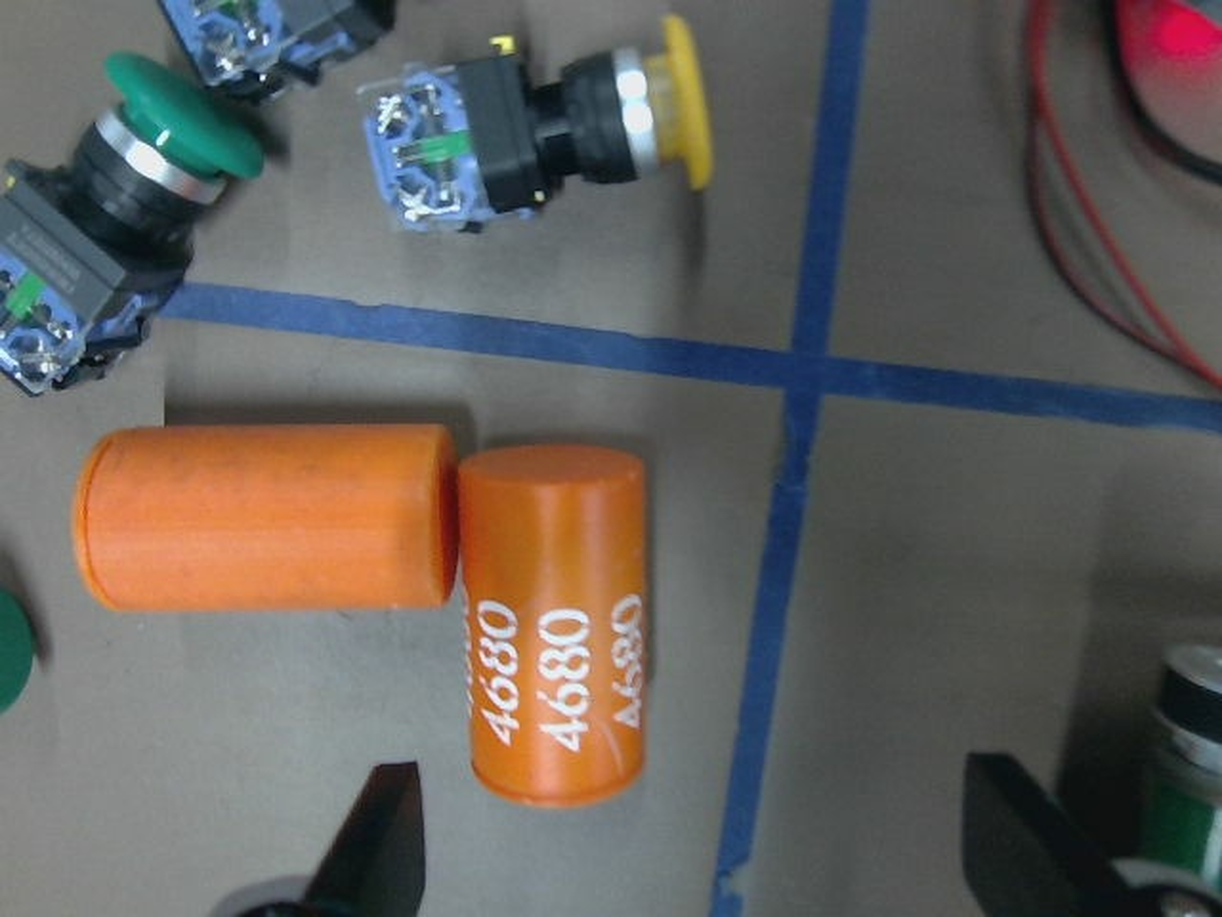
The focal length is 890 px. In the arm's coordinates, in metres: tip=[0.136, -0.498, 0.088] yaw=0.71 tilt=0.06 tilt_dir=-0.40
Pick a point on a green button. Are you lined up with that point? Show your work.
Green button: pixel (172, 113)
Going straight down, the gripper lands at: (651, 603)
Error right in the image ≈ -0.106 m
Error up in the image ≈ 0.130 m
Image right, in the arm's axes = (cos(yaw), sin(yaw)) = (cos(0.71), sin(0.71)) = (0.758, 0.652)
Image up, in the arm's axes = (-sin(yaw), cos(yaw)) = (-0.652, 0.758)
Move = error right * image right + error up * image up = -0.106 * (0.758, 0.652) + 0.130 * (-0.652, 0.758) = (-0.165, 0.029) m
Goal = tip + move = (0.136, -0.498) + (-0.165, 0.029) = (-0.029, -0.469) m
Length of the move = sqrt((-0.165)^2 + 0.029^2) = 0.168 m
Lined up (within 0.02 m)? 0.168 >= 0.02, so no
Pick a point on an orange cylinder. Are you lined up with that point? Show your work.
Orange cylinder: pixel (193, 516)
Going straight down, the gripper lands at: (651, 603)
Error right in the image ≈ -0.107 m
Error up in the image ≈ 0.039 m
Image right, in the arm's axes = (cos(yaw), sin(yaw)) = (cos(0.71), sin(0.71)) = (0.758, 0.652)
Image up, in the arm's axes = (-sin(yaw), cos(yaw)) = (-0.652, 0.758)
Move = error right * image right + error up * image up = -0.107 * (0.758, 0.652) + 0.039 * (-0.652, 0.758) = (-0.107, -0.040) m
Goal = tip + move = (0.136, -0.498) + (-0.107, -0.040) = (0.029, -0.538) m
Length of the move = sqrt((-0.107)^2 + (-0.040)^2) = 0.114 m
Lined up (within 0.02 m)? 0.114 >= 0.02, so no
